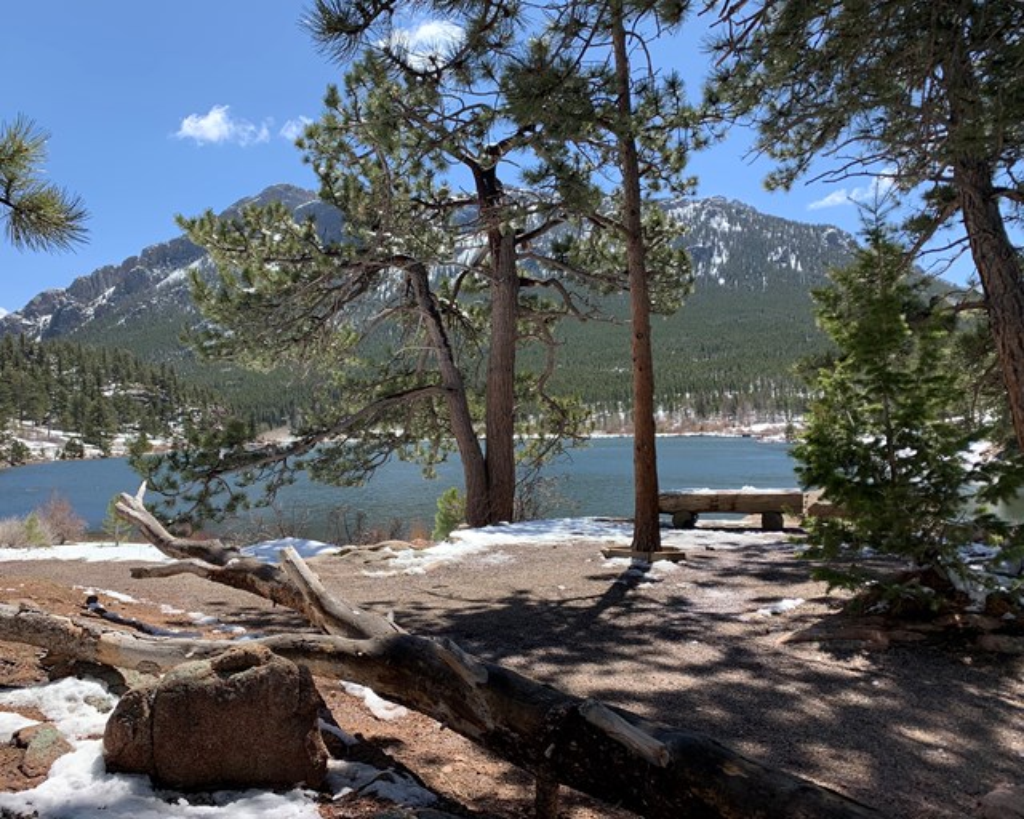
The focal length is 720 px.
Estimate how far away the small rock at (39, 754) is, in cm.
246.9
